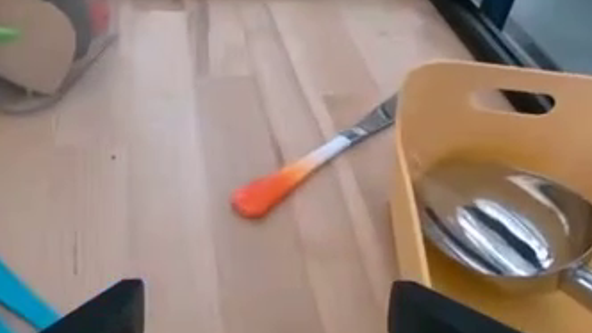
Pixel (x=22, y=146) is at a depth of 35 cm.
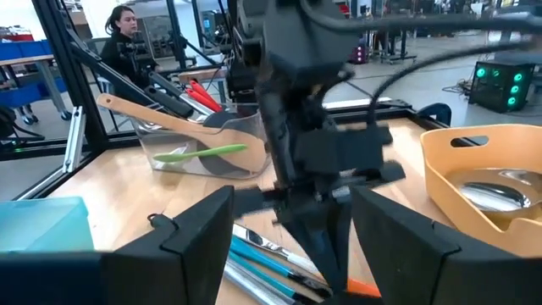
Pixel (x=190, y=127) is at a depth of 45 cm.
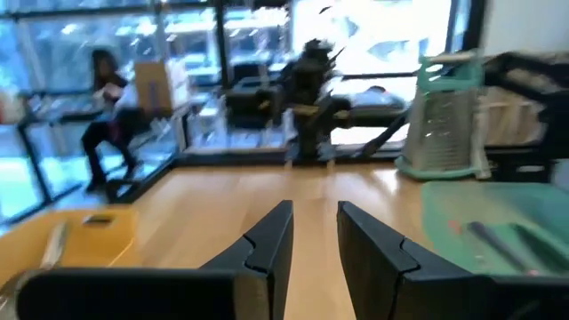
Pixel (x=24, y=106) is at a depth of 205 cm.
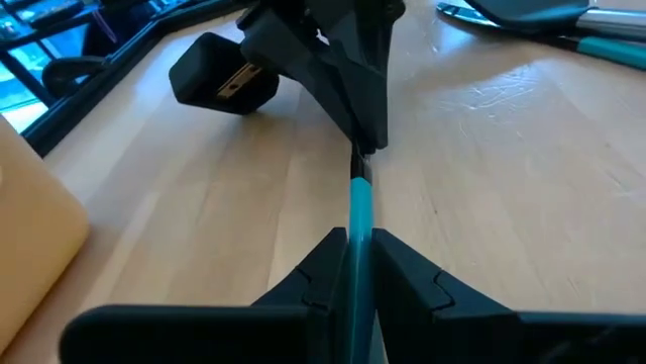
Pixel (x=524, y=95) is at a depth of 16 cm.
